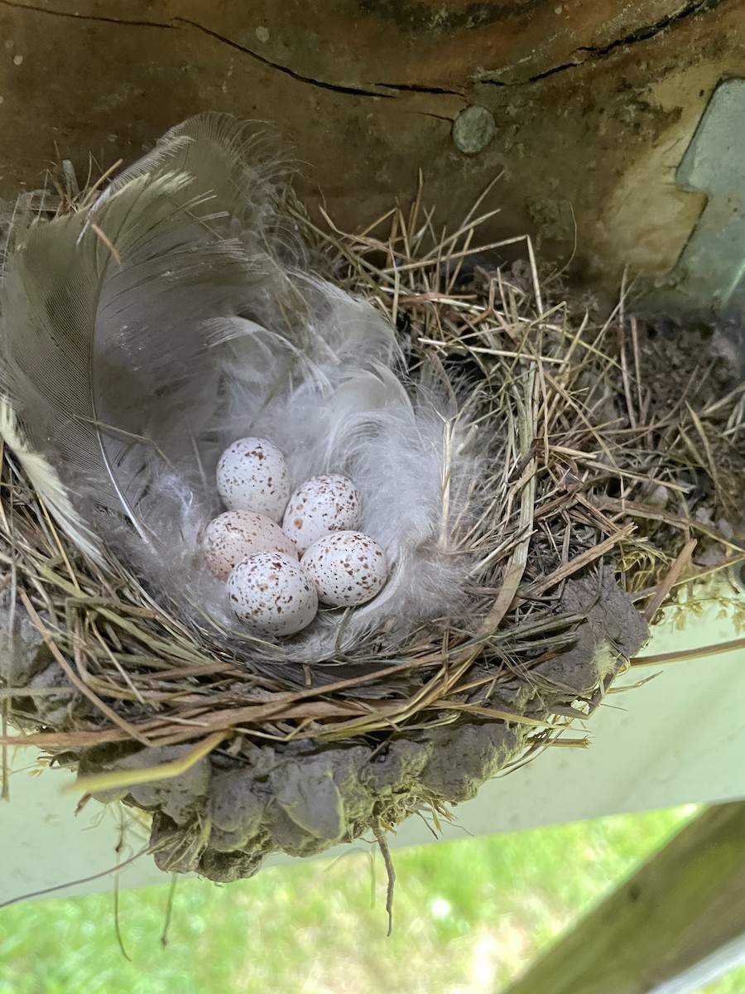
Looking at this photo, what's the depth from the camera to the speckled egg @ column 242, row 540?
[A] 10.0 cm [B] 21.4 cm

B

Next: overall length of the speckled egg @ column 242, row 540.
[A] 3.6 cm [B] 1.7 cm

B

